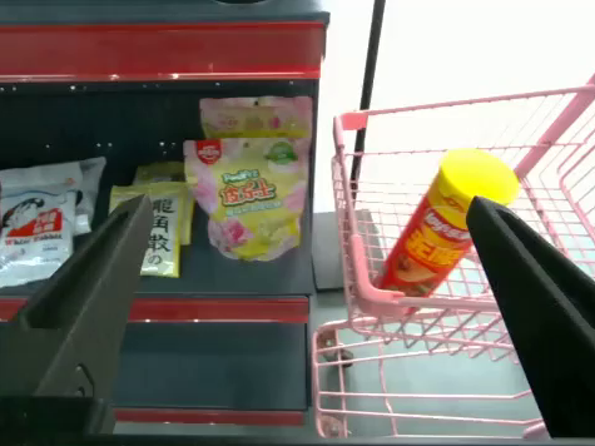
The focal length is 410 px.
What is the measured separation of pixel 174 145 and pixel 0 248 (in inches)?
13.10

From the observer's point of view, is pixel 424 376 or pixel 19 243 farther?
pixel 424 376

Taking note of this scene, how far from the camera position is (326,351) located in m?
0.971

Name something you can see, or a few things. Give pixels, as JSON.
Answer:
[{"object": "pink cart", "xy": [351, 212]}]

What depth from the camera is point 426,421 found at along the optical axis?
100.4cm

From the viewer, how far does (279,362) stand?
952 mm

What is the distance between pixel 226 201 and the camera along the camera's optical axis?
1.935 ft

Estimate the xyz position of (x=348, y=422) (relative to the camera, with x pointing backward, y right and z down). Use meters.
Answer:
(-0.981, 0.120, 0.474)

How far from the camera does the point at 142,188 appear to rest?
0.731 meters

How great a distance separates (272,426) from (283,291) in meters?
0.471

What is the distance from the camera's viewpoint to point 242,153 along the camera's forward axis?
0.570 metres

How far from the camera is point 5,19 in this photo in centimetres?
30.0

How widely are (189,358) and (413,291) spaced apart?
2.194ft

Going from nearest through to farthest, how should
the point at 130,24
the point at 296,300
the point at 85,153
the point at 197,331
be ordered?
the point at 130,24 < the point at 296,300 < the point at 85,153 < the point at 197,331

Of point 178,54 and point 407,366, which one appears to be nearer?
point 178,54

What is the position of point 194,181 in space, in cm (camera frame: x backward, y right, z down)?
(-57.4, -14.5, -5.9)

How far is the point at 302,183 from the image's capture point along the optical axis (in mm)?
582

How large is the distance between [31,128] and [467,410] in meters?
1.136
